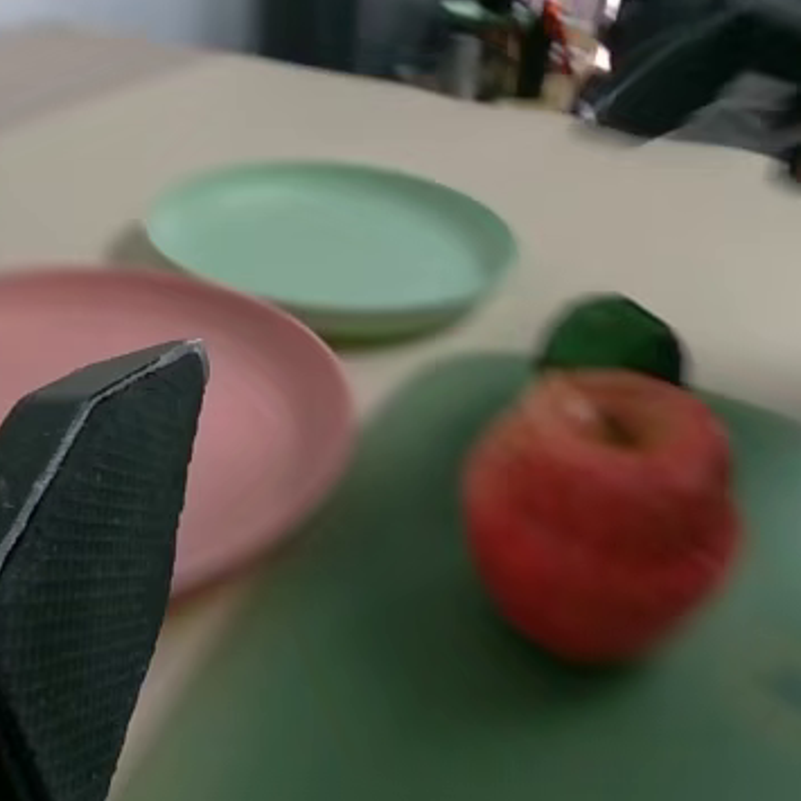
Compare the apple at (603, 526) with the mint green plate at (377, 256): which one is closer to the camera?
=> the apple
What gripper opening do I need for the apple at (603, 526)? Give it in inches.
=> about 3.1 inches
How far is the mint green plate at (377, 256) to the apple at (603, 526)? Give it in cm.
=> about 27.9 centimetres
